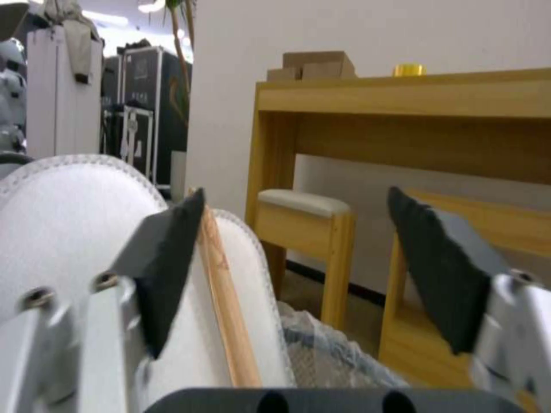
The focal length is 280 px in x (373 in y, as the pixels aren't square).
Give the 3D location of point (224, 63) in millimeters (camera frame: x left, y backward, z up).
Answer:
(375, -2025, 777)

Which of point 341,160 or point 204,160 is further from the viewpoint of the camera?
point 204,160

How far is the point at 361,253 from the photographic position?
1507mm

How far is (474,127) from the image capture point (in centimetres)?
111.9

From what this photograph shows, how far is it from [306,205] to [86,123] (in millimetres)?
1885

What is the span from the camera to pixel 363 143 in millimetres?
1395

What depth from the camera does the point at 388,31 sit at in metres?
1.413

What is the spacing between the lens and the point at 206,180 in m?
2.138

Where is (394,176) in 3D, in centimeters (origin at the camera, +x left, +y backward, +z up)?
(-59.3, -141.4, 11.4)

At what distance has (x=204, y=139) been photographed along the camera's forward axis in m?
2.151

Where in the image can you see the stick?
[226,310]

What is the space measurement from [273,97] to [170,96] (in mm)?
2015

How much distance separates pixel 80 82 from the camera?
77.70 inches

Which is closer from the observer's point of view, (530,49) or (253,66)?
(530,49)

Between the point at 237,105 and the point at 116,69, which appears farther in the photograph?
the point at 116,69

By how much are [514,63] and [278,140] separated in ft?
3.392

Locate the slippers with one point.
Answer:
(69, 230)

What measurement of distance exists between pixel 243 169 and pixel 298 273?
65.3 centimetres

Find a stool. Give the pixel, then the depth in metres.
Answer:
(303, 230), 1.007 metres

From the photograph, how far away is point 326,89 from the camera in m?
1.122
